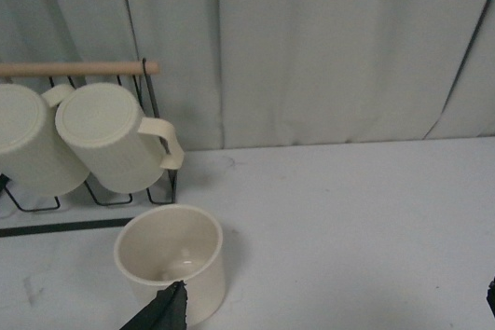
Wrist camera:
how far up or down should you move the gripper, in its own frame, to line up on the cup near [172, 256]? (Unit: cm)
Down by 19.2 centimetres.

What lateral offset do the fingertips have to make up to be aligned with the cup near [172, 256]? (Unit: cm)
Left by 14.3 centimetres.

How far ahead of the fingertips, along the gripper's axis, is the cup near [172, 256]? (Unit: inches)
9.9 inches.

